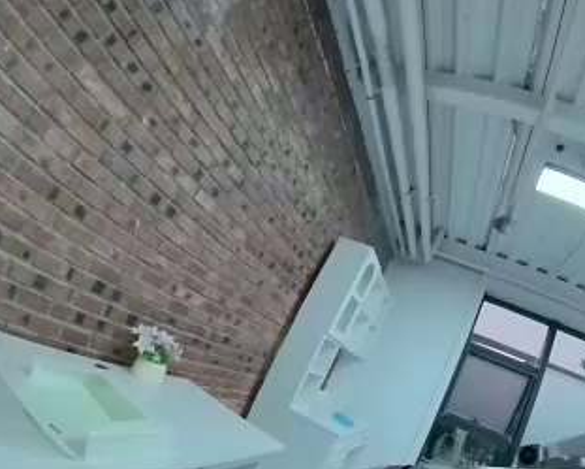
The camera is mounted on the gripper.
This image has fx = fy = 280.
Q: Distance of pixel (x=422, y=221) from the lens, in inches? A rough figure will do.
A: Depth: 91 in.
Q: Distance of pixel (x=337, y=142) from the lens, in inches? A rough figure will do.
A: Depth: 72 in.
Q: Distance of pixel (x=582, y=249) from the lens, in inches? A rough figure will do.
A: Depth: 66 in.
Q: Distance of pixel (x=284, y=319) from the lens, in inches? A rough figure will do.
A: Depth: 73 in.
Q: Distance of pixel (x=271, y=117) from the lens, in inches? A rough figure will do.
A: Depth: 55 in.
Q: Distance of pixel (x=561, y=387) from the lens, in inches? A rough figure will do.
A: Depth: 68 in.
